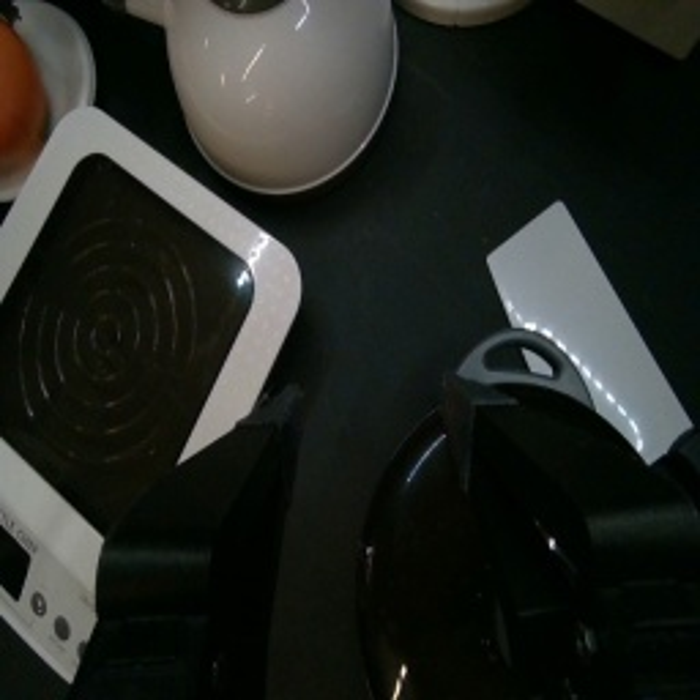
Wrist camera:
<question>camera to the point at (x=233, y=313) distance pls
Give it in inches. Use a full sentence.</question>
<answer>The distance between the lens and the point at (x=233, y=313) is 7.8 inches.</answer>
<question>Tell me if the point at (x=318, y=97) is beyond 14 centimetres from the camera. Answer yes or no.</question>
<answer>Yes</answer>
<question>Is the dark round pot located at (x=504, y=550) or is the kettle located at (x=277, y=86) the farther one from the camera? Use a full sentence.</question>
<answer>Between the dark round pot located at (x=504, y=550) and the kettle located at (x=277, y=86), the more distant from the lens is the kettle.</answer>
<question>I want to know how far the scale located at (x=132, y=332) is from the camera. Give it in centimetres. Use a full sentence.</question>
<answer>From the viewpoint of this photo, the scale located at (x=132, y=332) is 20.1 centimetres away.</answer>
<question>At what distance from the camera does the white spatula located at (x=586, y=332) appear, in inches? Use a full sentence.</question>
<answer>From where the picture was taken, the white spatula located at (x=586, y=332) is about 8.9 inches away.</answer>
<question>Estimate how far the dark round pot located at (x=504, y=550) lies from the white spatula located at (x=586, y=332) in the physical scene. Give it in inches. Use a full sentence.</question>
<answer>Going straight from the white spatula located at (x=586, y=332) to the dark round pot located at (x=504, y=550) covers 6.0 inches.</answer>
